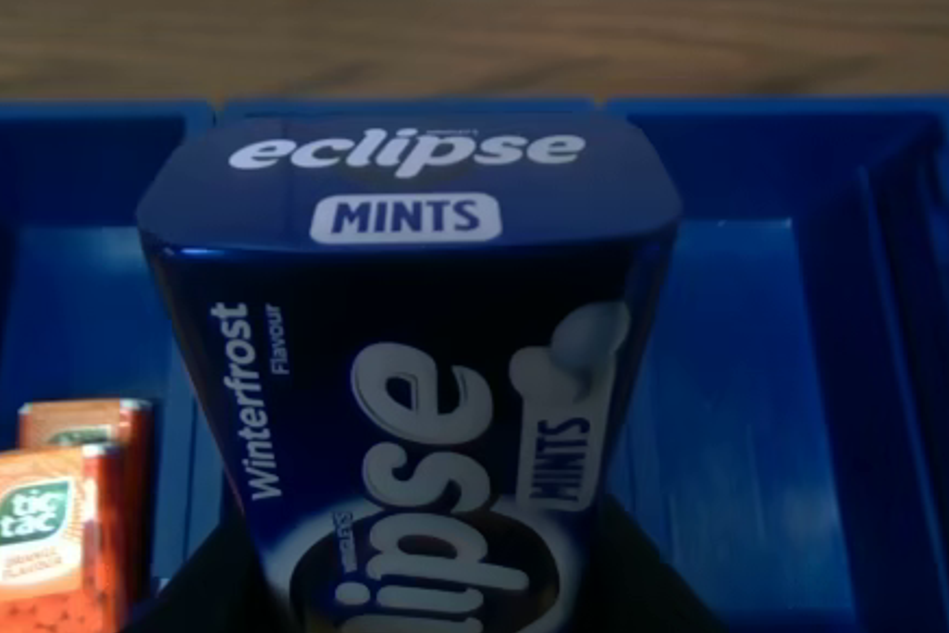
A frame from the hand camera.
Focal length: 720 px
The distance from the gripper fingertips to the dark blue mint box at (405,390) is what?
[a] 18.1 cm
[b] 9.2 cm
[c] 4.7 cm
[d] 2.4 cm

c

